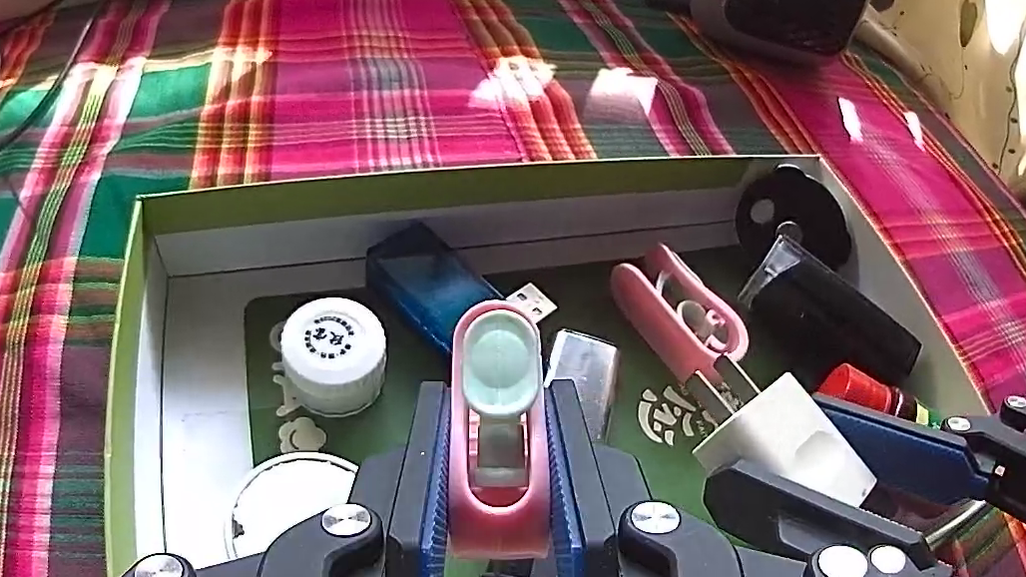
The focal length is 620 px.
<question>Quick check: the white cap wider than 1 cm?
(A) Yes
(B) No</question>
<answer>(A)</answer>
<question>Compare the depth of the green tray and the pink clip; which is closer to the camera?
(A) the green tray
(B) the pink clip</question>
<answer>(B)</answer>
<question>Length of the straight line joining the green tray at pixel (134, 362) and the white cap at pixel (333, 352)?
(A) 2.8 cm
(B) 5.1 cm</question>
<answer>(B)</answer>
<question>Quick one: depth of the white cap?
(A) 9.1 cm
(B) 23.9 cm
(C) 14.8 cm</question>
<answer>(C)</answer>
